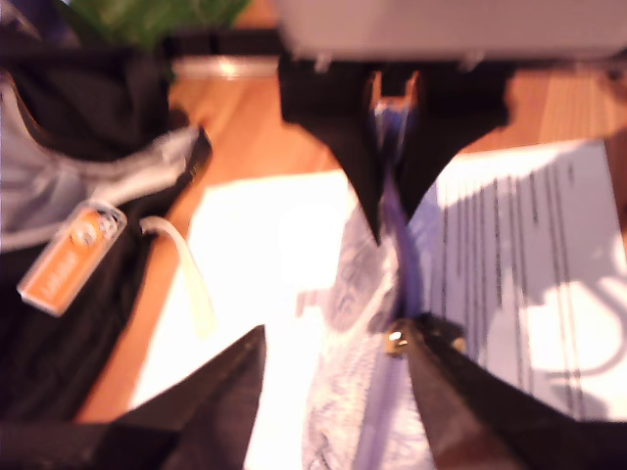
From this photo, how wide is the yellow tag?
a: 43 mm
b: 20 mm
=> a: 43 mm
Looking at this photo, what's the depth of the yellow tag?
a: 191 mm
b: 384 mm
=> b: 384 mm
